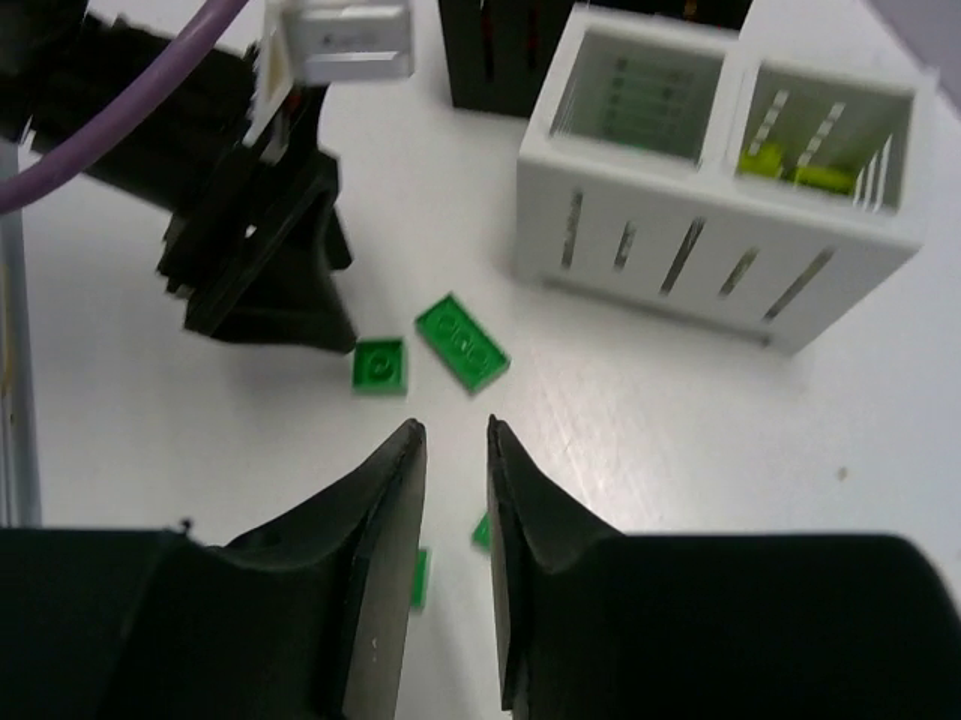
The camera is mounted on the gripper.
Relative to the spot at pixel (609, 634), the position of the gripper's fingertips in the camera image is higher.
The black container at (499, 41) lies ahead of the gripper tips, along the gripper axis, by 33.6 centimeters.
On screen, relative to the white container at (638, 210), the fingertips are lower.
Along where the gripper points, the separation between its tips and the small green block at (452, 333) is 18.2 centimeters.
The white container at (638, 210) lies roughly 19.5 centimeters from the fingertips.
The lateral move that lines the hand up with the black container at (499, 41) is 1.6 centimeters to the right.
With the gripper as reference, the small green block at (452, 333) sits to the left.
